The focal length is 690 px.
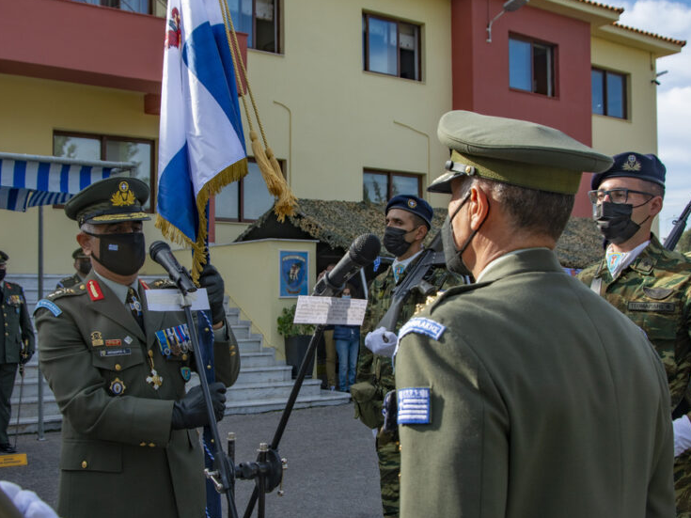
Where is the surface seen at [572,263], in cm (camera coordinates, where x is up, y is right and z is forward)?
(-10, 486, 1527)

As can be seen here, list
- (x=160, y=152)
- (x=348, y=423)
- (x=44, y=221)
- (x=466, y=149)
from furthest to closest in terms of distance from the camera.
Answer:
(x=44, y=221)
(x=348, y=423)
(x=160, y=152)
(x=466, y=149)

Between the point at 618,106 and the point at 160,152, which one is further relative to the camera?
the point at 618,106

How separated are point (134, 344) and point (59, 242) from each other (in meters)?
10.9

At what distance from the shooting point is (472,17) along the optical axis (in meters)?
17.3

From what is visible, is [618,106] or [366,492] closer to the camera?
[366,492]

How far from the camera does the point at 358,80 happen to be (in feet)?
52.9

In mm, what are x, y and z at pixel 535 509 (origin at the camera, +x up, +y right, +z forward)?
(-510, 386, 1450)

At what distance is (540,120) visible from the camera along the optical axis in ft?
61.7

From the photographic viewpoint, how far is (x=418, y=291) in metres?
4.39

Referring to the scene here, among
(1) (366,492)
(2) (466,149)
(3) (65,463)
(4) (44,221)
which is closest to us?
(2) (466,149)

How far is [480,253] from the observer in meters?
1.73

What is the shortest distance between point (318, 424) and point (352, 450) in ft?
4.80

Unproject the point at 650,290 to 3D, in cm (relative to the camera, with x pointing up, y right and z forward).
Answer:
(-15, 146, 344)

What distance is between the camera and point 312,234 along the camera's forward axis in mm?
12762

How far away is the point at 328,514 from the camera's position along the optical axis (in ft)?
18.7

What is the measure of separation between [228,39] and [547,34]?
1624cm

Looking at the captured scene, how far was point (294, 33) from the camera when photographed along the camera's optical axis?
1525cm

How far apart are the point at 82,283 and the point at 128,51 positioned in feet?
32.5

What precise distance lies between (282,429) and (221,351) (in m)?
0.77

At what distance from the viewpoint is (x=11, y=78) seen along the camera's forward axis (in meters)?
12.3

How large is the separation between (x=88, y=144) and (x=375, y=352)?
37.9 ft

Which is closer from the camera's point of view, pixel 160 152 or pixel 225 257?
pixel 160 152
